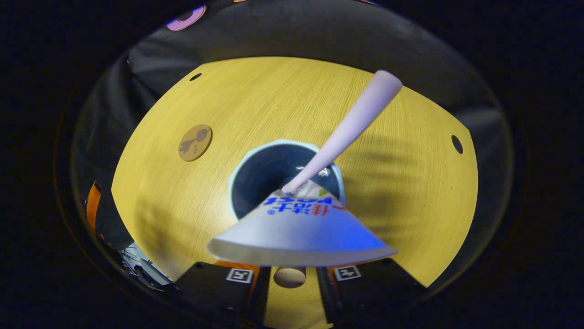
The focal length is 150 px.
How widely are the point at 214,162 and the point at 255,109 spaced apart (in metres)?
0.125

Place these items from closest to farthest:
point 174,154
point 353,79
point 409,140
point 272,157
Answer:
point 272,157 < point 409,140 < point 174,154 < point 353,79

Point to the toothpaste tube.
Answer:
(299,228)

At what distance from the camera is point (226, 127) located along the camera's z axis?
9.01 inches

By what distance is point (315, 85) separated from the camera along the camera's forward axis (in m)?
0.250

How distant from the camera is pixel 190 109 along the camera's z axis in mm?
262

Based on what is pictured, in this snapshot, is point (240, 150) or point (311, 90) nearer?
point (240, 150)

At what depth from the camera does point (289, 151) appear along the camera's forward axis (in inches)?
4.18

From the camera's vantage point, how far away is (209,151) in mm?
216

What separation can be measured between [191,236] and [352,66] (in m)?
0.553

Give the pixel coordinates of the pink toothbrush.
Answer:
(351, 125)

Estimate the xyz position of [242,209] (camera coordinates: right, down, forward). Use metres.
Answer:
(-0.035, 0.033, 0.095)

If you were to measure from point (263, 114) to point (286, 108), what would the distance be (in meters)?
0.041

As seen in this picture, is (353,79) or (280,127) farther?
(353,79)

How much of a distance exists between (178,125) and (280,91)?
24.9 cm

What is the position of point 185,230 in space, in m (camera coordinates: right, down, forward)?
(-0.175, 0.114, 0.171)

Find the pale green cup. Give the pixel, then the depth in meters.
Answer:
(242, 169), 0.095 meters

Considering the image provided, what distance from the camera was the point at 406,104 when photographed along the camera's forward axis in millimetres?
215

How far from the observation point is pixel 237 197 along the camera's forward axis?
92 mm

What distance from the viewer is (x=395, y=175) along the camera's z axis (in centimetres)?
17.1
